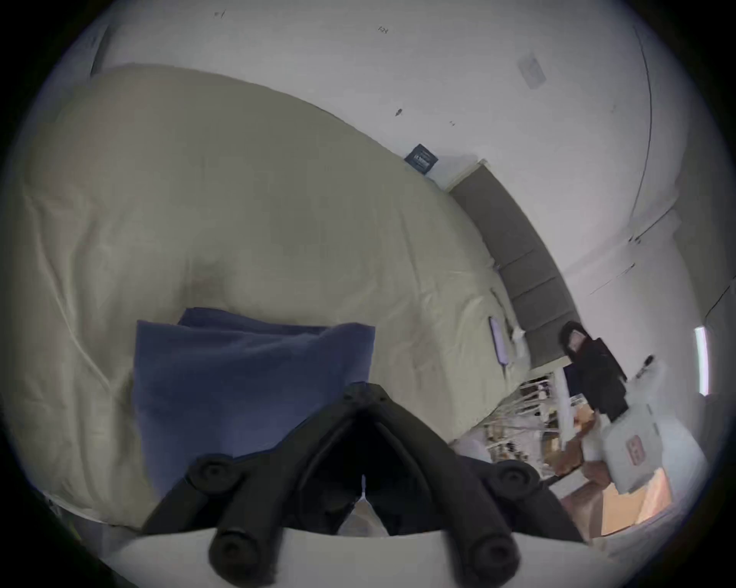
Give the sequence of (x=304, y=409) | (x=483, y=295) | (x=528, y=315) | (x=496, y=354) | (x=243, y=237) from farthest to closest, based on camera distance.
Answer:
(x=528, y=315)
(x=483, y=295)
(x=496, y=354)
(x=243, y=237)
(x=304, y=409)

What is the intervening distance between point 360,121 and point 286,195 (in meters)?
0.85

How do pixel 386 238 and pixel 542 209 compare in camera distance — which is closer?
pixel 386 238

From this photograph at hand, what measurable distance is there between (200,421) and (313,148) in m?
0.54

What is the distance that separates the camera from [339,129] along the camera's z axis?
62.7 cm

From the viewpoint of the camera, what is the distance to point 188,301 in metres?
0.16

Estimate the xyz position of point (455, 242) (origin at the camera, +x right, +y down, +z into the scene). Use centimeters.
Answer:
(31.7, -19.1, 73.7)

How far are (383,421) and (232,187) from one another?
1.054 feet

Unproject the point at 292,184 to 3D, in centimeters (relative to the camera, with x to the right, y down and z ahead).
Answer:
(-12.7, -18.5, 32.0)

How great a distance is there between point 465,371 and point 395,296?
0.24 metres

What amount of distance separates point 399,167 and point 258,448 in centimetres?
98.3

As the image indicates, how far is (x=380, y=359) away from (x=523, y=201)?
1889 millimetres

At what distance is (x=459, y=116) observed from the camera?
0.82 m

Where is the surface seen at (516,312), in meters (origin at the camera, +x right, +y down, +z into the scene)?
(0.666, 0.080, 0.832)

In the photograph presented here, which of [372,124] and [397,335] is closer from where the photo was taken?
[397,335]

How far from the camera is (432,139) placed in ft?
3.12

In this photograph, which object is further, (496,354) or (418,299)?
(496,354)

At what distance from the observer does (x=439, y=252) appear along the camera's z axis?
589mm

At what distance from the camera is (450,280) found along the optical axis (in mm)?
556

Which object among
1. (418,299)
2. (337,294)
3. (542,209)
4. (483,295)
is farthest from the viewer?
(542,209)

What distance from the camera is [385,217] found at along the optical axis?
47.2 cm

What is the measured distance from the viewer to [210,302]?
170 mm

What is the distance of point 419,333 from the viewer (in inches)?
14.40
